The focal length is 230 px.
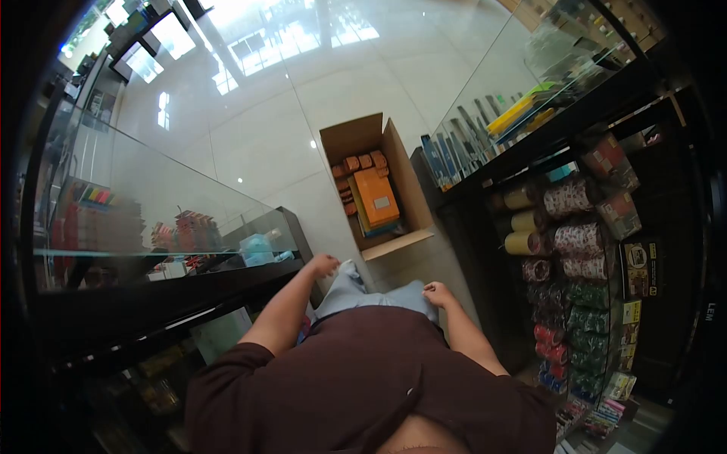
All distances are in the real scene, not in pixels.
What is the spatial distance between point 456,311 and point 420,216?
626 millimetres

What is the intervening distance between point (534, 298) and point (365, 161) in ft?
3.739

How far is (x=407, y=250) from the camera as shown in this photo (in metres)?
1.381

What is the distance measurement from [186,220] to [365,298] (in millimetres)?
558

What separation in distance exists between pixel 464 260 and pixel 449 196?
1.375ft

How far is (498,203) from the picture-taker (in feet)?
2.970

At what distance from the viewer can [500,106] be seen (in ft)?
2.900

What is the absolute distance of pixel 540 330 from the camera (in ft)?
2.649

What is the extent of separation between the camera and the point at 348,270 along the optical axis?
4.234ft

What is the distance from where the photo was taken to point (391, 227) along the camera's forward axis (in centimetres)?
137.8

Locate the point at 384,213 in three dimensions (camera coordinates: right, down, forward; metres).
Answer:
(0.081, -0.095, 1.321)

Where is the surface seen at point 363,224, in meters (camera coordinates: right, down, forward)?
(-0.038, -0.032, 1.405)

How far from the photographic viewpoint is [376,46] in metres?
1.512

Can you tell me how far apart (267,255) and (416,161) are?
0.942m

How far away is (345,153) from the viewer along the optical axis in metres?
1.189

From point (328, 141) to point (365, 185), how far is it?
1.198 feet

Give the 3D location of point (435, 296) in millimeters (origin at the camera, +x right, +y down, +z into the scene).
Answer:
(198, 204, 671)

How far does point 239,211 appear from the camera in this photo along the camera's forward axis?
1.293m
